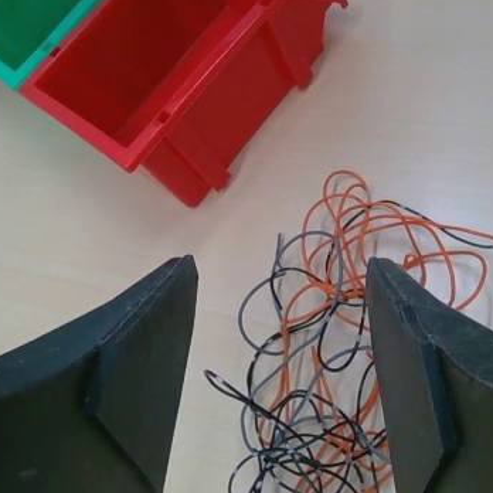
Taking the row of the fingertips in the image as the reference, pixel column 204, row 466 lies below it.
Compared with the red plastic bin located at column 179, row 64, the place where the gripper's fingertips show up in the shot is lower.
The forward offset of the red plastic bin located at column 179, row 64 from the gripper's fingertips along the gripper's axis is 27.2 cm.
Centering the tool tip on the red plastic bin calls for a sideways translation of 8.7 cm left.
